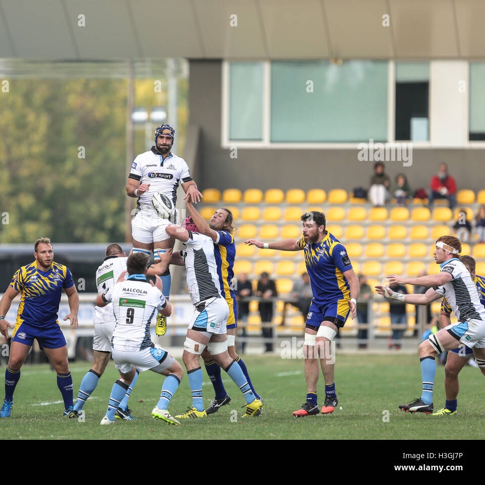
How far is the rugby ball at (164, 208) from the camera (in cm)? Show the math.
Edges: (154, 193), (170, 220)
True size ≈ 38.7 cm
Size in pixels = sqrt((170 - 154)^2 + (220 - 193)^2) = 31 px
Focal length ≈ 920 px
Distance from the camera = focal length * true size / size in pixels = 920 * 38.7 / 31 = 1148.5 cm
